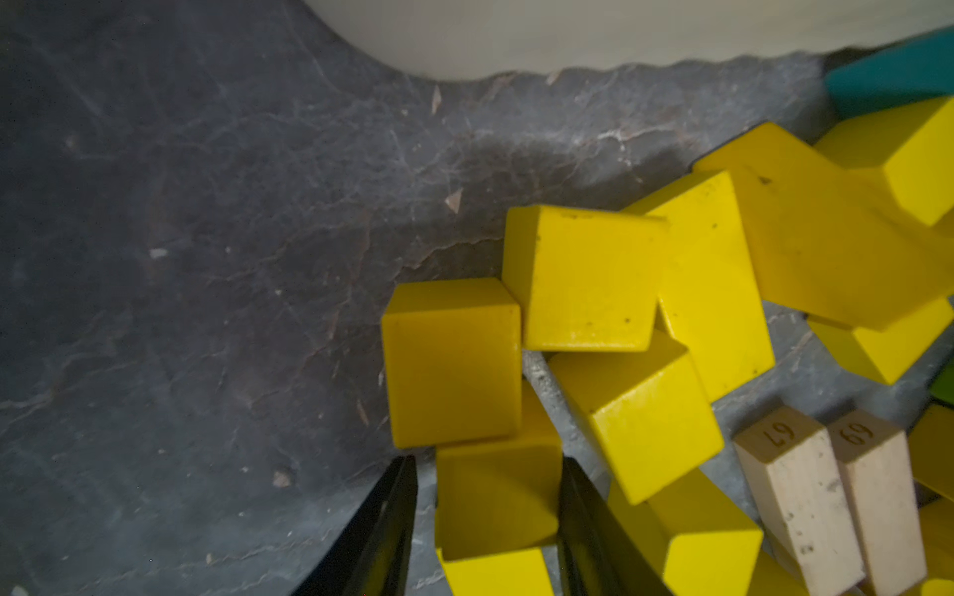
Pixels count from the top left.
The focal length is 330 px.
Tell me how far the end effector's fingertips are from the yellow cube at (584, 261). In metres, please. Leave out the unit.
0.065
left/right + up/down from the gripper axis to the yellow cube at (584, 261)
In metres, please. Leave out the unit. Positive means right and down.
(0.023, -0.060)
